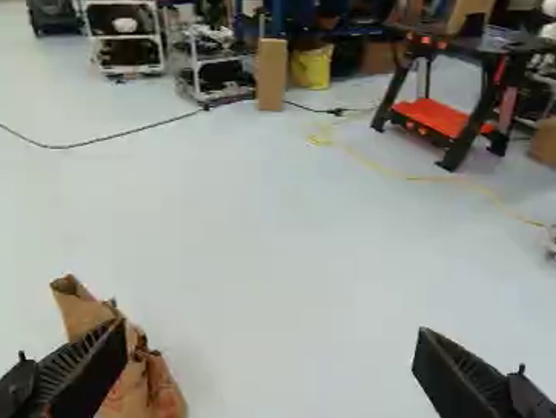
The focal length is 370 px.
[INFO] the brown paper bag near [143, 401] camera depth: 0.74 metres
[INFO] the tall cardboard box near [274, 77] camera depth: 2.58 metres
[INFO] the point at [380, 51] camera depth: 3.41 metres
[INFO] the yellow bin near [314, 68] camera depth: 3.00 metres
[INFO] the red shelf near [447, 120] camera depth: 2.17 metres
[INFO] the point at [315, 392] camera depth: 0.99 metres
